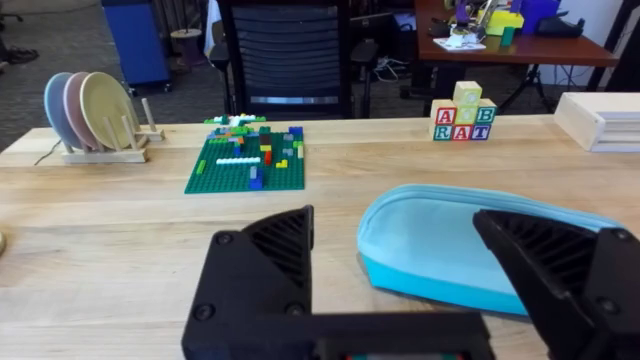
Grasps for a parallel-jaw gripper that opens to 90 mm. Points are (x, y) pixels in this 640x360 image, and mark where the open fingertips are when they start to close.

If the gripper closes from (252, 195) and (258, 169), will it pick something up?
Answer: Yes

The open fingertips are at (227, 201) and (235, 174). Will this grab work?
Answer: No

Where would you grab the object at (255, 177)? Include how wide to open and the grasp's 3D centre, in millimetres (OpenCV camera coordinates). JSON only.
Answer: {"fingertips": [[243, 182], [271, 181]], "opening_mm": 38, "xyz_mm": [-82, -3, 498]}

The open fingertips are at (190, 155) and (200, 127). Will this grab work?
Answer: No

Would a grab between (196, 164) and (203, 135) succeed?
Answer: No

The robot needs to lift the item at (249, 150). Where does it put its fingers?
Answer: [[215, 148], [274, 144]]

